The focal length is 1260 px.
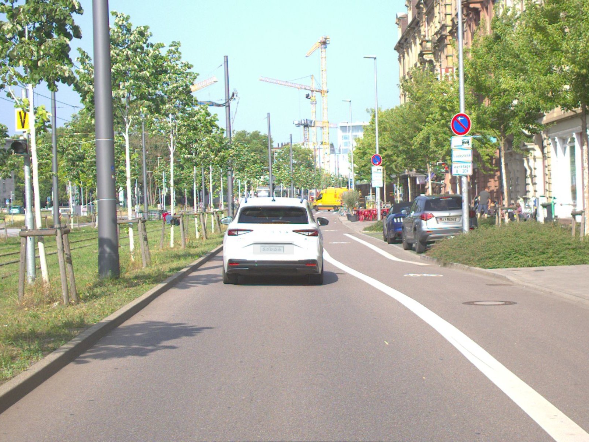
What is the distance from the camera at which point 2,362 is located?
11.0 m

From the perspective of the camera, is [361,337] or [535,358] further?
[361,337]

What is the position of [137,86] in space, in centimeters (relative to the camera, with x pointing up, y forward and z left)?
(285, 2701, 337)

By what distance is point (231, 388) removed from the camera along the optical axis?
1019cm

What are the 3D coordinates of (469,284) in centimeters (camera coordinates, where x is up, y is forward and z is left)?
(-114, 2284, -317)

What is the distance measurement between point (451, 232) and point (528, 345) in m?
22.0

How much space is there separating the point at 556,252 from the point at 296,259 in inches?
293

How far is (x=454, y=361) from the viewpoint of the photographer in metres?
11.8

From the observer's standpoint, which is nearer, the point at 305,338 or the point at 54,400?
the point at 54,400

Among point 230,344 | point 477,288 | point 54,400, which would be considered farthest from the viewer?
point 477,288

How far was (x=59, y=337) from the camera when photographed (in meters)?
13.1

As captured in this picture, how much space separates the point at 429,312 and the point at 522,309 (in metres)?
1.36

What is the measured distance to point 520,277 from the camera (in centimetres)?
2343

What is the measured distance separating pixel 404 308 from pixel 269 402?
8262 millimetres

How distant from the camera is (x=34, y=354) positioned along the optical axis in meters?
11.6

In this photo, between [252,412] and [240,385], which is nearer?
[252,412]

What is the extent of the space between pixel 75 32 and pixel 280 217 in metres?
5.48

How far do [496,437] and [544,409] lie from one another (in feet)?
3.81

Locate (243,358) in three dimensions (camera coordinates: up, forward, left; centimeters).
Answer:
(-132, 1220, 50)

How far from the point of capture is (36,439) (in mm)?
8081

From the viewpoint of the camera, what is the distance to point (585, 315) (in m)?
16.3

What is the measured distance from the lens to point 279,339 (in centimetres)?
1376

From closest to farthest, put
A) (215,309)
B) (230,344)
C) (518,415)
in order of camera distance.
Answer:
(518,415), (230,344), (215,309)
